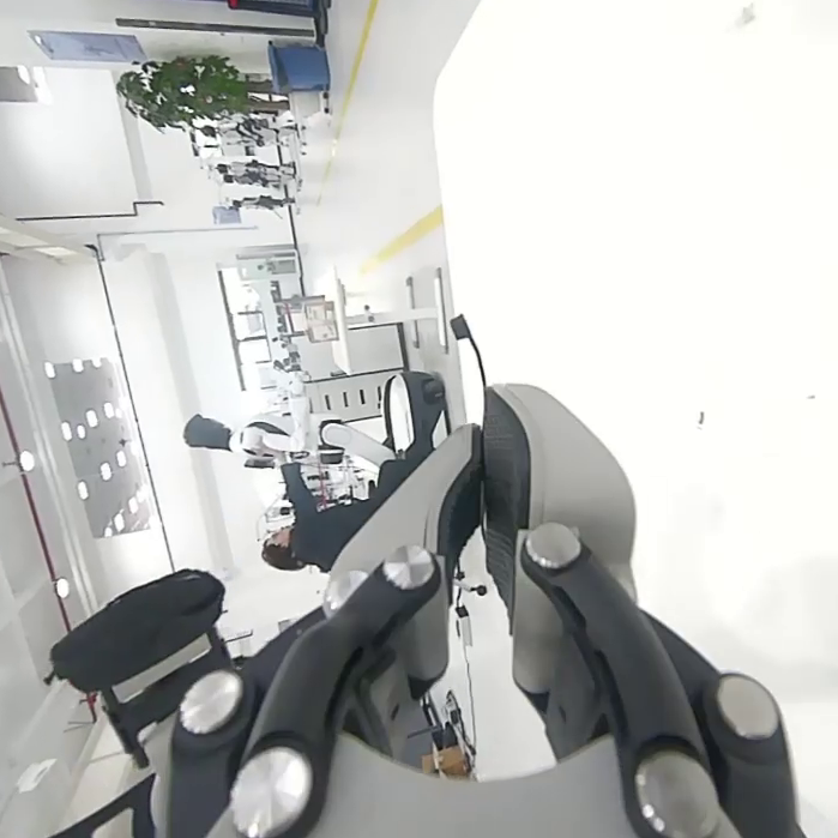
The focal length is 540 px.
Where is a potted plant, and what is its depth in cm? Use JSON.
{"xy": [167, 94], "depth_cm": 463.7}
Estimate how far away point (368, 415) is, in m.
3.93
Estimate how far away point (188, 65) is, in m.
4.53
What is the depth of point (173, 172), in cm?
591.8
